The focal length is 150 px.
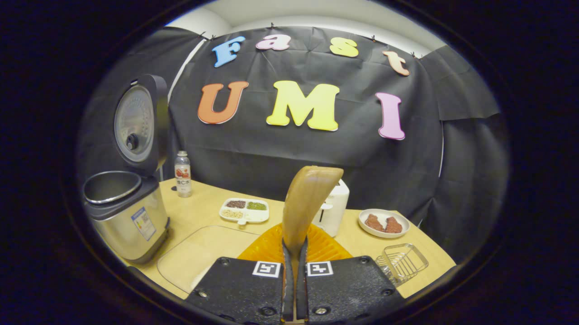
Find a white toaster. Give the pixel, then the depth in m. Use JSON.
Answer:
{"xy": [337, 205], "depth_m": 0.323}

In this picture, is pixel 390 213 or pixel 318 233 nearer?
pixel 318 233

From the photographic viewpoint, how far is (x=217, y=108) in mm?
676

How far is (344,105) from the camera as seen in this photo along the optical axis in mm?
667

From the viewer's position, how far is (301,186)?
8.8 centimetres

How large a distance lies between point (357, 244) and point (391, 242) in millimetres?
125

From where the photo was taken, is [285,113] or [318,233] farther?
[285,113]

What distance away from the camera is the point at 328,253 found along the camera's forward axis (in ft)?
0.259

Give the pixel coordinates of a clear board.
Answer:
(203, 252)

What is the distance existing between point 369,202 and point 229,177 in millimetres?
764

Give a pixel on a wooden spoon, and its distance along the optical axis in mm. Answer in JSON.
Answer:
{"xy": [308, 198], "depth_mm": 88}

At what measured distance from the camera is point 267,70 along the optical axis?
662mm

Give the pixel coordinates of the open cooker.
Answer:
[124,216]

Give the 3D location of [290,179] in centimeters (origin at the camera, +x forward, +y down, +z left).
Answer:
(72.2, 8.3, 0.2)

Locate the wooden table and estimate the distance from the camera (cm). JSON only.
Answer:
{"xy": [203, 203], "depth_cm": 44.6}

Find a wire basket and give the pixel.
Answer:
(402, 262)

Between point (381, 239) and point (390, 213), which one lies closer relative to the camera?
point (381, 239)

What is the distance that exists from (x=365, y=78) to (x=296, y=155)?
686 millimetres

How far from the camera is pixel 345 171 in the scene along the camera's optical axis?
67.8cm

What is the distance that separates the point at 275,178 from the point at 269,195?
112 millimetres

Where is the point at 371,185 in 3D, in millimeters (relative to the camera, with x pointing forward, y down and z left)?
(663, 120, -415)

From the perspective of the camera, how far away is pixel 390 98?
0.609 m

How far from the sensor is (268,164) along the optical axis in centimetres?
72.4
